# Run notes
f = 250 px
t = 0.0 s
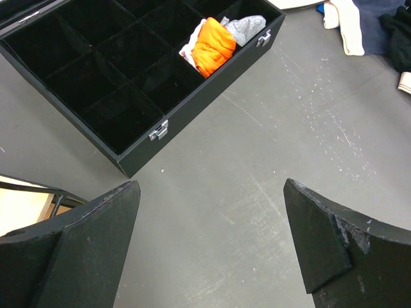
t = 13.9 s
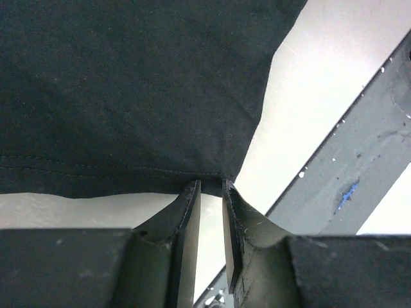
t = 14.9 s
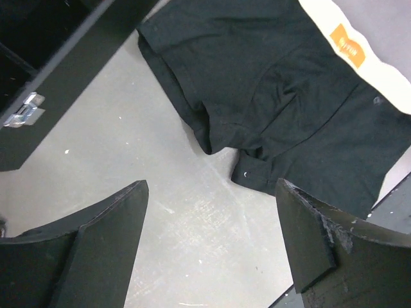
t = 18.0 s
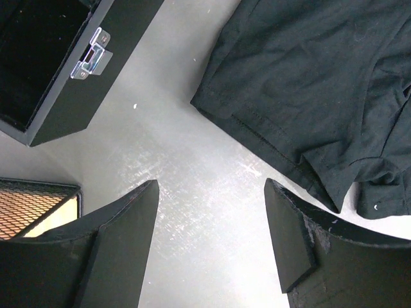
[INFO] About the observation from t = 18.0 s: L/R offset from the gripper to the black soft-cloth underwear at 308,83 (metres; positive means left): -0.082
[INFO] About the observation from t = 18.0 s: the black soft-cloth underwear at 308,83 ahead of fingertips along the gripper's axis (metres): 0.101
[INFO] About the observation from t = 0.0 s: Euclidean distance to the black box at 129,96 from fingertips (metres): 0.266
